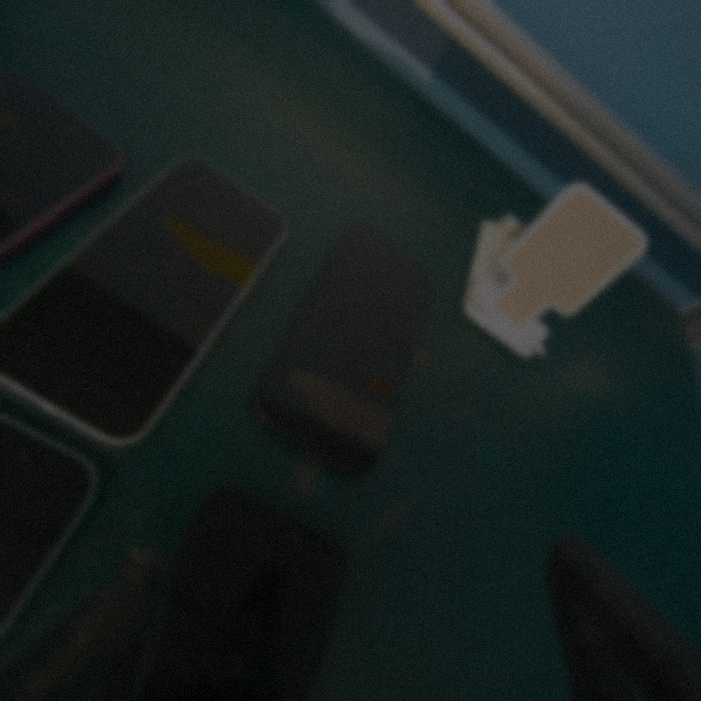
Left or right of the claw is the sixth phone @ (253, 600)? left
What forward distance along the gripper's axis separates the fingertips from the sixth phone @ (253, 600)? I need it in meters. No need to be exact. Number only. 0.04
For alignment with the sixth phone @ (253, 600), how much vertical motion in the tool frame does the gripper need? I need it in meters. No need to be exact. down 0.08
